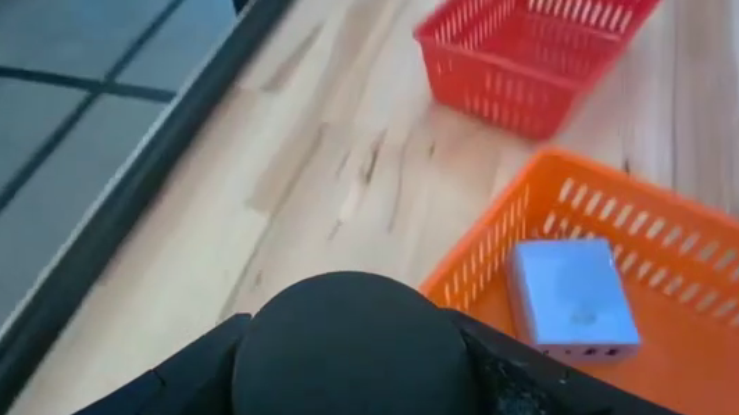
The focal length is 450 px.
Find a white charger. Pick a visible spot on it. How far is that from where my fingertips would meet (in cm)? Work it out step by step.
Where the fingertips would meet: pixel (349, 333), depth ~ 11.0 cm
White charger: pixel (574, 319), depth ~ 20.2 cm
Ahead = object depth - fingertip depth = 20.2 - 11.0 = 9.2 cm
Right of the fingertips ~ 11.1 cm
Down from the fingertips ~ 1.1 cm
Straight-line distance = sqrt(ahead**2 + right**2 + down**2) = sqrt(9.2**2 + 11.1**2 + 1.1**2) = 14.5 cm
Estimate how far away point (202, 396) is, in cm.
6.9
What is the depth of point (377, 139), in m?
0.326
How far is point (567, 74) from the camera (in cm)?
32.7
